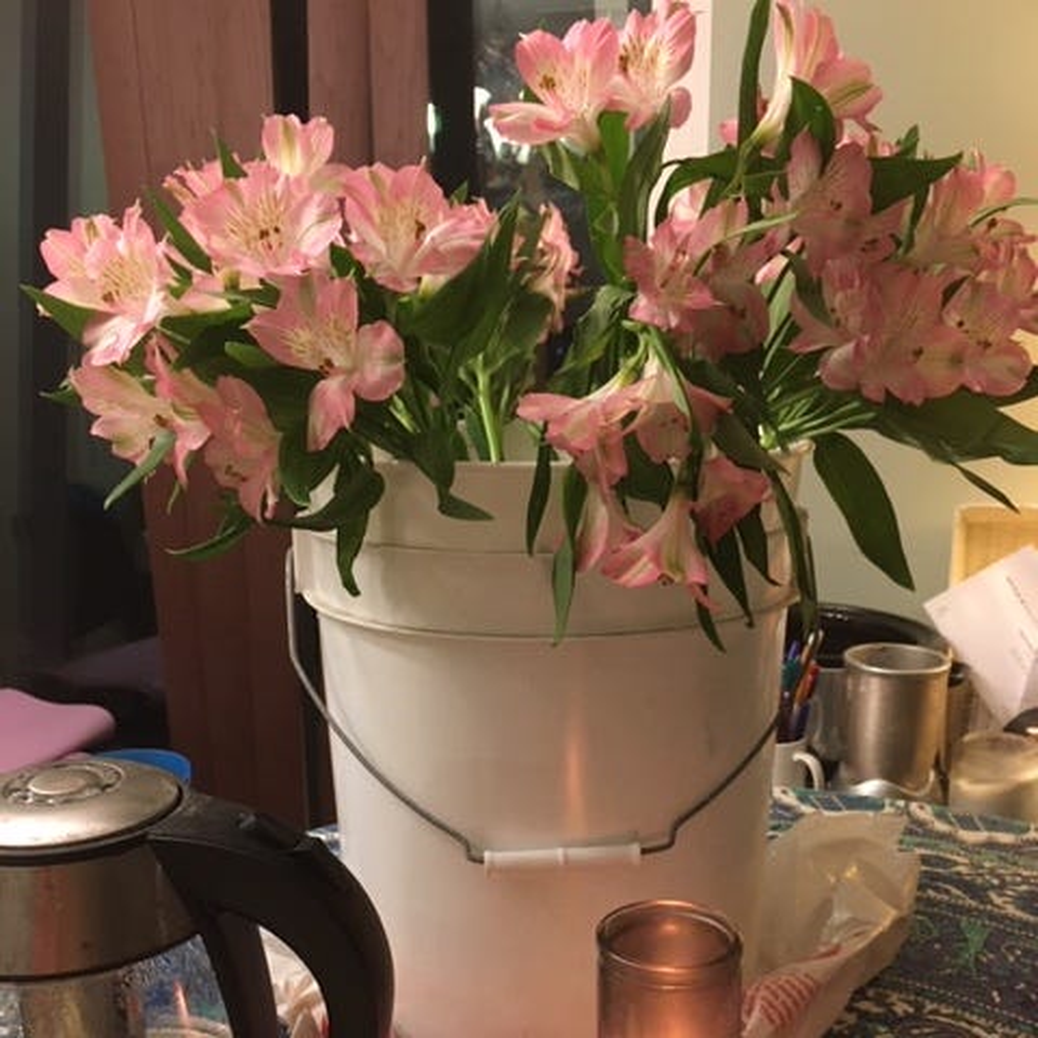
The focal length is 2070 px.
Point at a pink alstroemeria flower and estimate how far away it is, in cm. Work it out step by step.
Location: (331, 349)
Edge pixels: (288, 280), (364, 398)
Size in pixels = sqrt((364 - 288)^2 + (398 - 280)^2) = 140 px
Actual size: about 6.9 cm
Depth = focal length * actual size / size in pixels = 2070 * 6.9 / 140 = 102.0 cm
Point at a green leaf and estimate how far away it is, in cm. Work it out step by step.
Location: (567, 550)
Edge pixels: (559, 641), (574, 466)
Size in pixels = sqrt((574 - 559)^2 + (641 - 466)^2) = 176 px
Actual size: about 9.1 cm
Depth = focal length * actual size / size in pixels = 2070 * 9.1 / 176 = 107.0 cm
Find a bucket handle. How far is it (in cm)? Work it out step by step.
Location: (472, 846)
Edge pixels: (295, 669), (671, 846)
Size in pixels = sqrt((671 - 295)^2 + (846 - 669)^2) = 416 px
Actual size: about 22.7 cm
Depth = focal length * actual size / size in pixels = 2070 * 22.7 / 416 = 113.0 cm
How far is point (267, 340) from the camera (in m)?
1.015
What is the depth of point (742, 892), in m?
1.205
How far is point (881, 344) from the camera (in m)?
1.044
